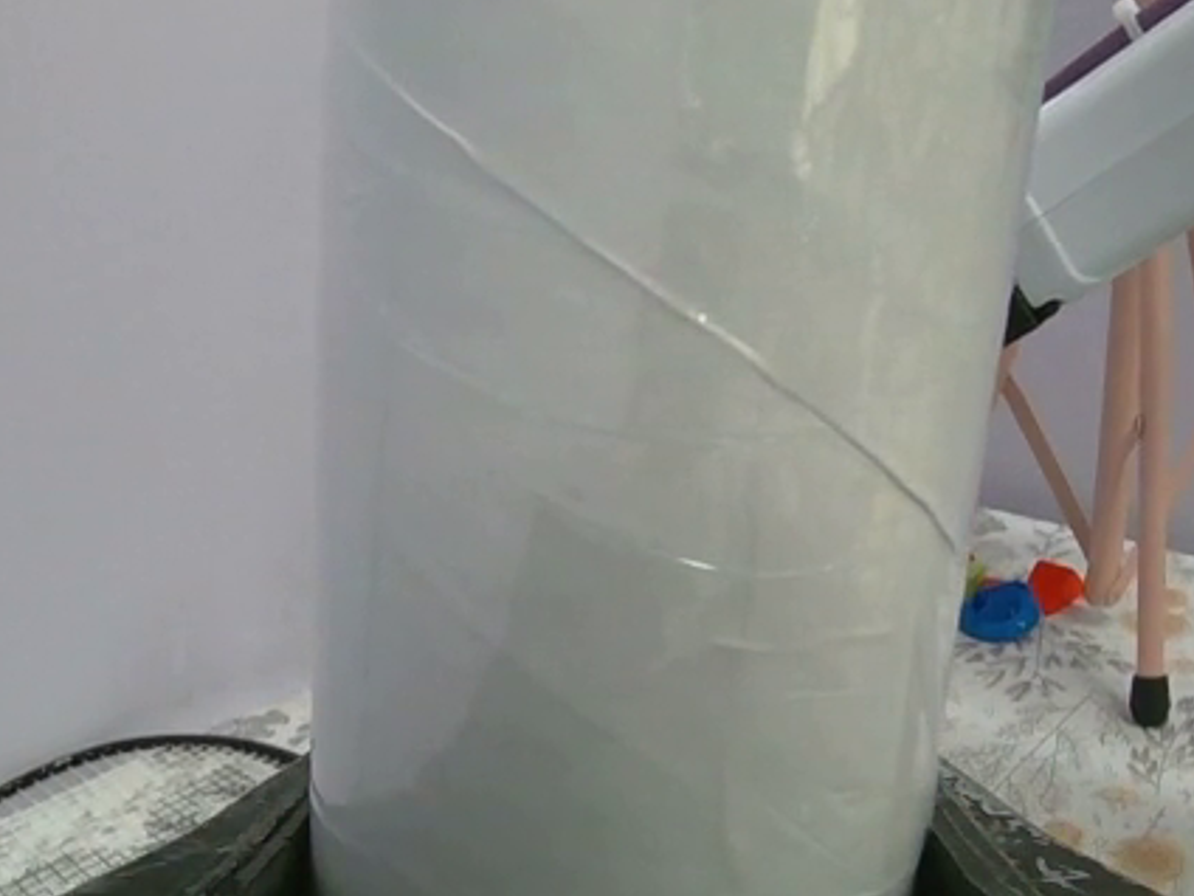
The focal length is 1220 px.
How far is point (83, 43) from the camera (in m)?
0.582
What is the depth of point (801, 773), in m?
0.092
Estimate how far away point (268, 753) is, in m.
0.668
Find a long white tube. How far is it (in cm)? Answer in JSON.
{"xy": [677, 159], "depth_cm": 7.9}
